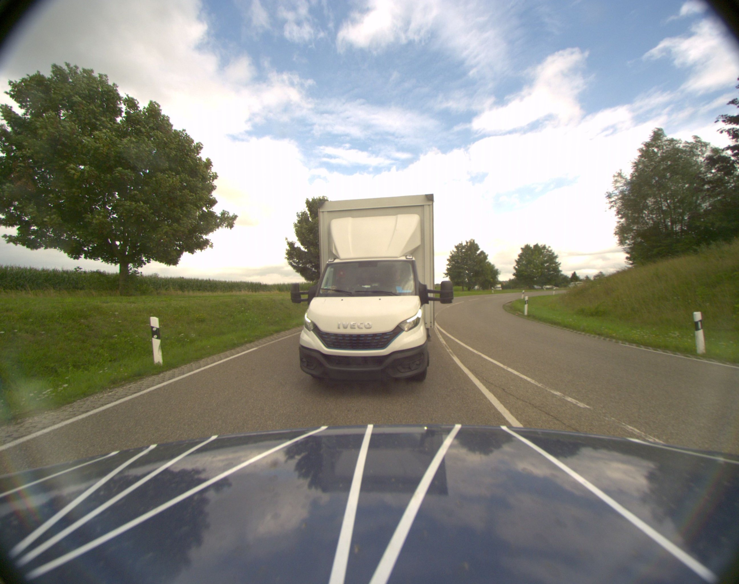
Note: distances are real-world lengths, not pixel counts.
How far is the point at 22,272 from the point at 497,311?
31498 mm

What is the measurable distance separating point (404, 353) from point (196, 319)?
8.80m

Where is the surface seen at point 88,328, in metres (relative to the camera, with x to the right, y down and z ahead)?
(-7.20, 0.85, 6.62)

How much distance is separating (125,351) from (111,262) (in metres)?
10.9

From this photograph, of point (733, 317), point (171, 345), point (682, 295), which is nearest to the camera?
point (171, 345)

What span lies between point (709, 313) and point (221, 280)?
40618 mm

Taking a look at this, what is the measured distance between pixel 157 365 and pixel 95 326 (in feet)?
10.6

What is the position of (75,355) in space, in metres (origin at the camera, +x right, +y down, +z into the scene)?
(-6.54, 1.34, 5.75)

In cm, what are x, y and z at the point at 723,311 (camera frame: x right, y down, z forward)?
(1277, 61, 941)

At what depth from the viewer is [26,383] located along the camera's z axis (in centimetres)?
465

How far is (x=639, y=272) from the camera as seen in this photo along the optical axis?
16809 millimetres

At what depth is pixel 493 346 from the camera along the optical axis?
7.60 metres

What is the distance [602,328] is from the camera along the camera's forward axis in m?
10.7

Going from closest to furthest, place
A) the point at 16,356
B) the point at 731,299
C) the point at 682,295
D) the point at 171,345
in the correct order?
the point at 16,356, the point at 171,345, the point at 731,299, the point at 682,295

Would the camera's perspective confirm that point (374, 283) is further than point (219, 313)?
No

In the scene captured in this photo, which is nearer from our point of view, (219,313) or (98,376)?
(98,376)

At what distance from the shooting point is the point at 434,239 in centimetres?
544

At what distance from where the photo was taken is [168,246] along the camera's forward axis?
526 inches

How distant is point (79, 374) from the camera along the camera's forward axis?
17.7 feet

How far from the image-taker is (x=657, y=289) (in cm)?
1292

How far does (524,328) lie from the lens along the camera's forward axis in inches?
434

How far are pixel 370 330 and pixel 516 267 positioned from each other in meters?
68.5

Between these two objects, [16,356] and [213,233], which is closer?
[16,356]
